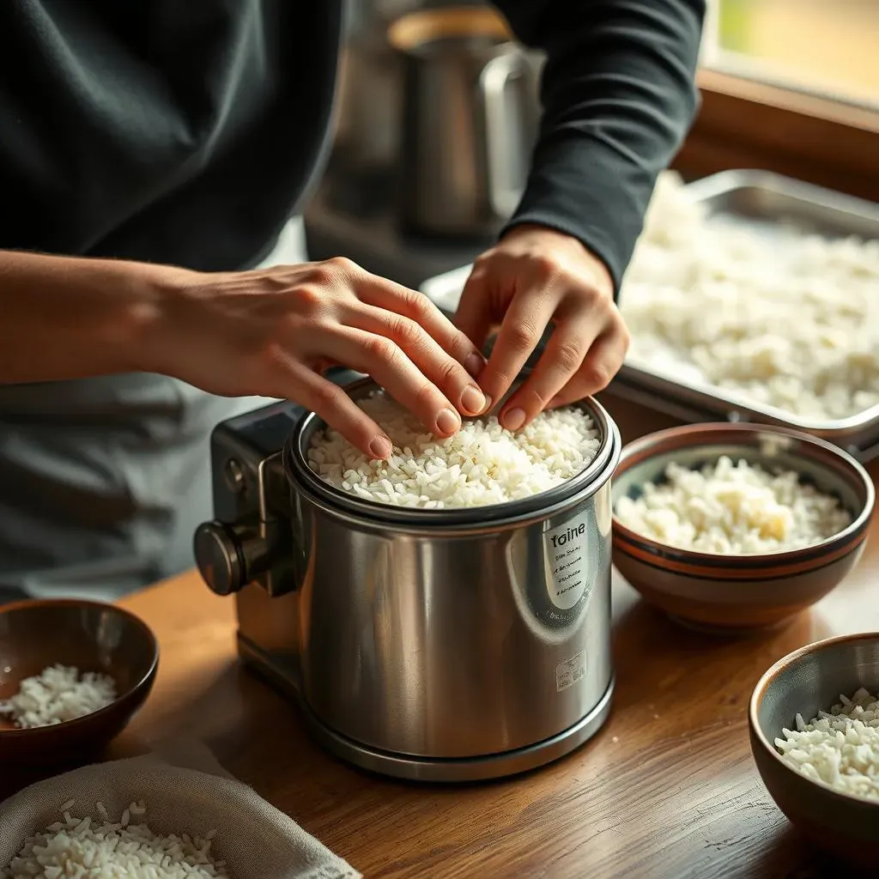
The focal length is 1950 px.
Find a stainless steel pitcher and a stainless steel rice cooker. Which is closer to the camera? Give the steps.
Stainless steel pitcher: pixel (463, 119), depth ≈ 180.9 cm
Stainless steel rice cooker: pixel (416, 605), depth ≈ 94.7 cm
Compare the depths: 94.7 < 180.9
Closer: stainless steel rice cooker
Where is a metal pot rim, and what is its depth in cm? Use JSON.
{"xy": [451, 515], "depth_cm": 92.3}
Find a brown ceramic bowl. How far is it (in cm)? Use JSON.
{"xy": [741, 576], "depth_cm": 104.8}
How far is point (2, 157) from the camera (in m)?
1.11
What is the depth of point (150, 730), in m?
1.05
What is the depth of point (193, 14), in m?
1.16
